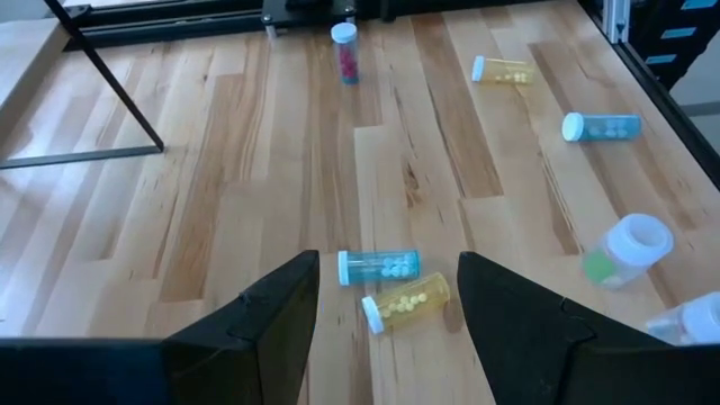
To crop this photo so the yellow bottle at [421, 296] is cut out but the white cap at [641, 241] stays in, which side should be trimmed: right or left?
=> left
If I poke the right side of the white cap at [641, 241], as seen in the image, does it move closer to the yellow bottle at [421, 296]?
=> yes
